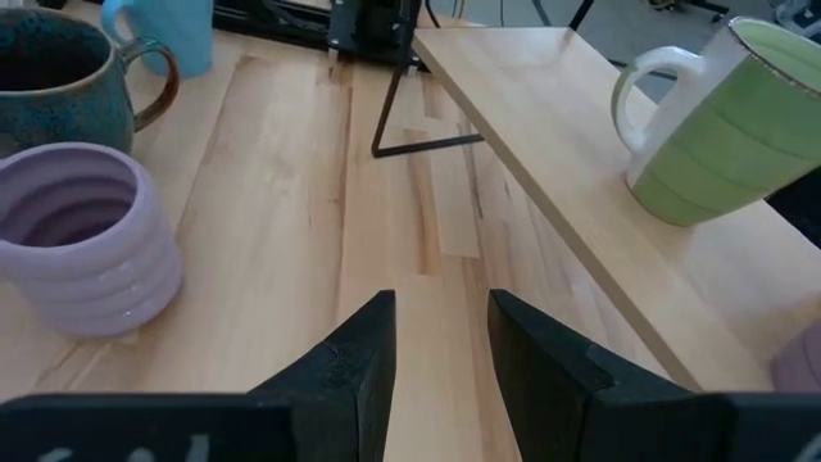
I need to center on the handle seen at <141, 45>. Shift left or right? Tell me briefly. -> Easy: left.
How far do the fingertips need to slide left or right to match up with the mug seen at <725, 145>? A rough figure will do. Tell me briefly. -> Probably 6 in right.
Measured only along the gripper's pointing direction, how far away from the fingertips is the handle seen at <141, 45>? A rough figure will do. Tell me briefly. -> The handle seen at <141, 45> is 10 in ahead.
